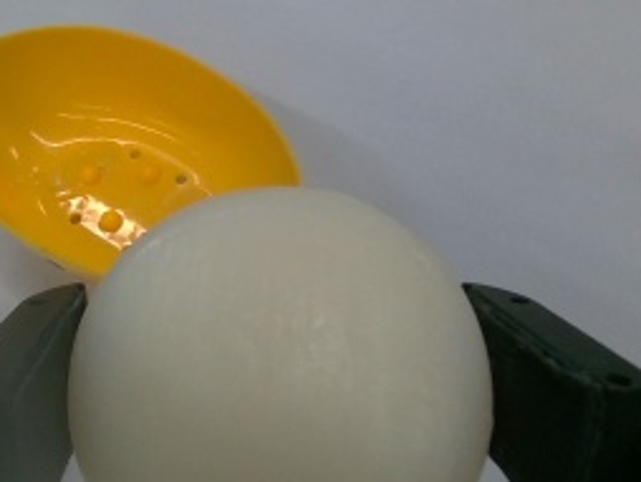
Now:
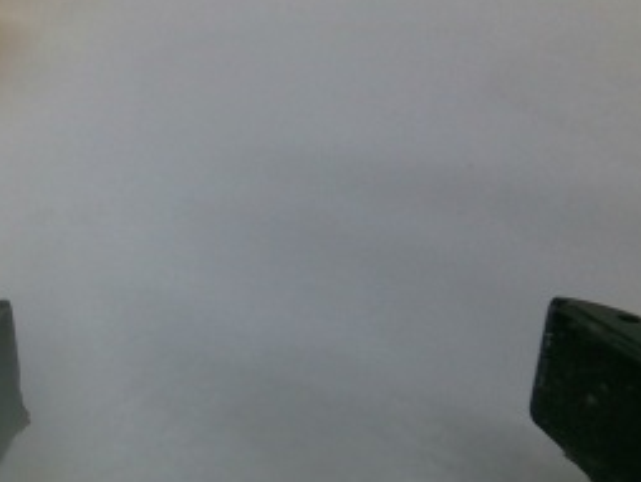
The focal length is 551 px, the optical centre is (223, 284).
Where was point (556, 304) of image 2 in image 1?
on the gripper
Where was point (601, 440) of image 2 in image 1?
on the gripper
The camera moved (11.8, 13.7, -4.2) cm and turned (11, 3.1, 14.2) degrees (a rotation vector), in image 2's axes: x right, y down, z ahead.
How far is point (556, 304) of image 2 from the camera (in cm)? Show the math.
In image 1: it moves with the camera, so can't triangulate
Depth ≈ 8.6 cm
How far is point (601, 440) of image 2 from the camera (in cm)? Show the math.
In image 1: it moves with the camera, so can't triangulate
Depth ≈ 7.6 cm
